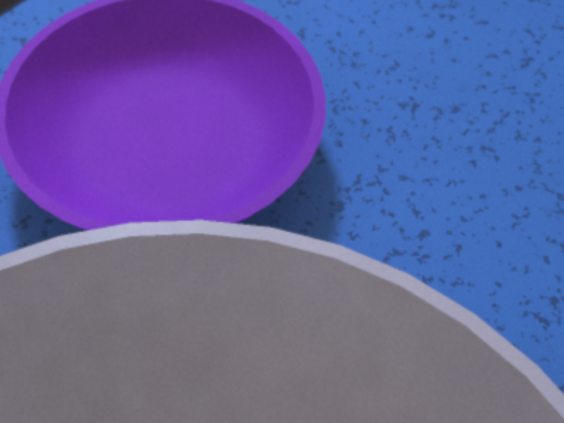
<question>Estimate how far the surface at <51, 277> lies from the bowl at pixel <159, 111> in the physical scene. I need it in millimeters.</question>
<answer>78 millimeters</answer>
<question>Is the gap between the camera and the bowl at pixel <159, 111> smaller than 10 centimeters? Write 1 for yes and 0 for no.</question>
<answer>0</answer>
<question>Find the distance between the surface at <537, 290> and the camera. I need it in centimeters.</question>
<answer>20 centimeters</answer>
